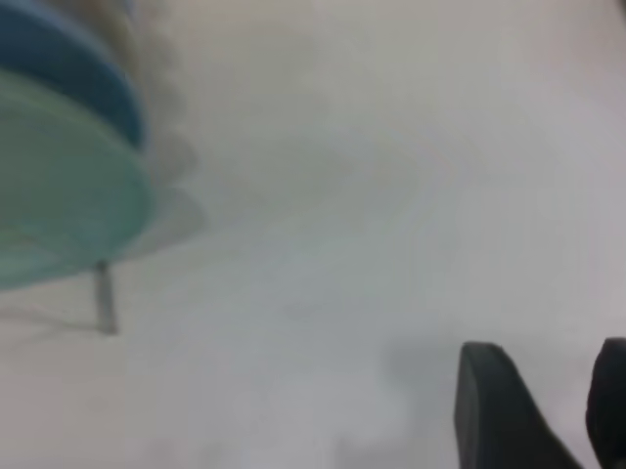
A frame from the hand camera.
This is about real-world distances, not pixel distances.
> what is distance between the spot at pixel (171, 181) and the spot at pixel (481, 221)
about 19.4 cm
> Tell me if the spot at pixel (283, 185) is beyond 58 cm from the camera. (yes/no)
no
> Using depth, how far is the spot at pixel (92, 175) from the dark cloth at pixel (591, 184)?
not in frame
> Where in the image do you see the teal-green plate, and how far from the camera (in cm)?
(60, 186), 26.0 cm
